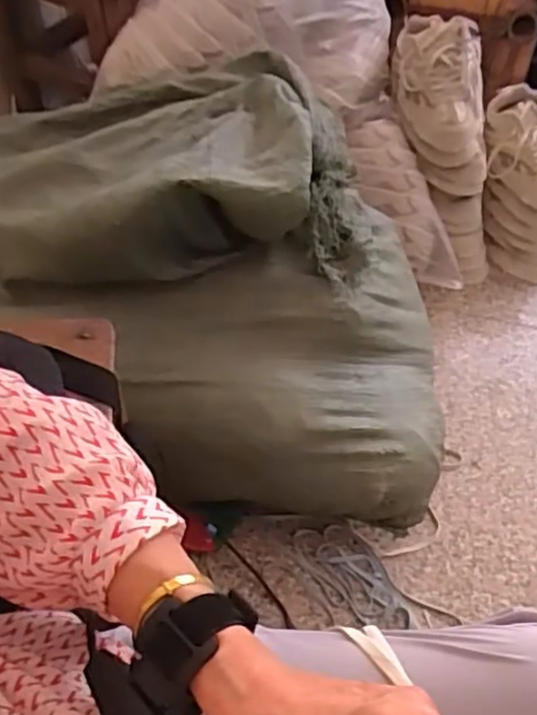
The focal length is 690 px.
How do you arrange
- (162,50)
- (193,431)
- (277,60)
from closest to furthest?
1. (193,431)
2. (277,60)
3. (162,50)

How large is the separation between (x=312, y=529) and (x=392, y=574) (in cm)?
13.1

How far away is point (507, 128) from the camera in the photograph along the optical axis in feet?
4.08

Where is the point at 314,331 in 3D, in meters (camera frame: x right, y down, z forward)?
(0.059, -0.023, 0.831)

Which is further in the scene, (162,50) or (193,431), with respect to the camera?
(162,50)

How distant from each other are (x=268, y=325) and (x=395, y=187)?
0.47m

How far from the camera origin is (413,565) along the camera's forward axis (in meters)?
0.92

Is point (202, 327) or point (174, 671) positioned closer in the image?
point (174, 671)

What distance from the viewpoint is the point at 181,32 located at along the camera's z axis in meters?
0.99

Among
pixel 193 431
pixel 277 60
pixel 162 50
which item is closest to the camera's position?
pixel 193 431

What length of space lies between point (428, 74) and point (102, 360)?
0.82m

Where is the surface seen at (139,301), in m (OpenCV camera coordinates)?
(-0.139, -0.053, 0.802)

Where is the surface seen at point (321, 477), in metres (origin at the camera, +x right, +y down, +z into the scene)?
(0.067, 0.153, 0.825)

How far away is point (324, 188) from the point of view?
2.759 feet

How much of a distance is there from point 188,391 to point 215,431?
2.20 inches

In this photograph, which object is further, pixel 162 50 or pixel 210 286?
pixel 162 50

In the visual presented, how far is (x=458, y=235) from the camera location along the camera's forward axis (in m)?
1.29

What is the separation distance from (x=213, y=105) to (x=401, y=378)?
397 mm

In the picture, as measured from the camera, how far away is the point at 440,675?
366 mm

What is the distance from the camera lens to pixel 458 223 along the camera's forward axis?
1.27m

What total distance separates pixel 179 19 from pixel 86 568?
0.85 metres

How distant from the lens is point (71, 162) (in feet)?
2.81

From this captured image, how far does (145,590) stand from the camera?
1.050 feet
